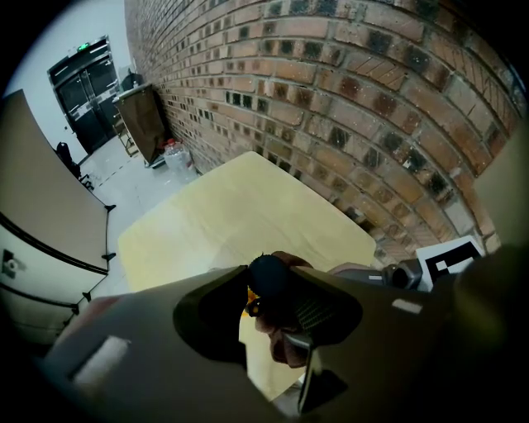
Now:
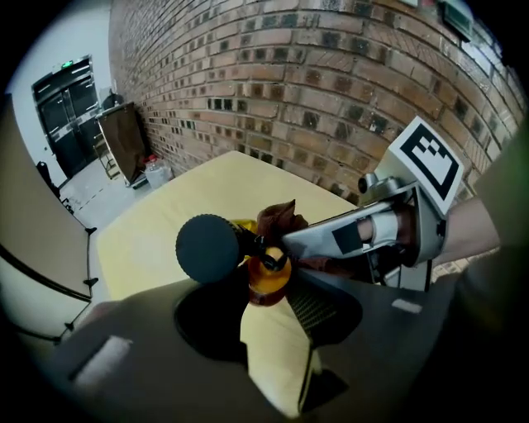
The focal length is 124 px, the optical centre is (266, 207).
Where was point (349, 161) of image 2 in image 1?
[371, 191]
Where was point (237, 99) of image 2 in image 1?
[258, 97]
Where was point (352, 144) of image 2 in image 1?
[379, 175]
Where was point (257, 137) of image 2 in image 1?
[277, 143]
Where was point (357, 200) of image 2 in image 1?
[370, 228]
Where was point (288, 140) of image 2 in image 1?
[310, 154]
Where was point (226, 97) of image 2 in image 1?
[246, 94]
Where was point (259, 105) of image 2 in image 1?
[282, 108]
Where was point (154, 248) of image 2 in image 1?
[172, 258]
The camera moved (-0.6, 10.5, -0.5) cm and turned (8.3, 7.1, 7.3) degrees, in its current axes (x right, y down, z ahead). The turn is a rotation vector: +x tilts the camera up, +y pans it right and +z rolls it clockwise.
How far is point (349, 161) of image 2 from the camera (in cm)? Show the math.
In image 1: (371, 191)
Lens distortion: too large to triangulate
Depth by eye ≈ 32.5 cm
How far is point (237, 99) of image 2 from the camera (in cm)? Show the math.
In image 1: (258, 97)
Lens distortion: too large to triangulate
Depth by eye ≈ 37.3 cm
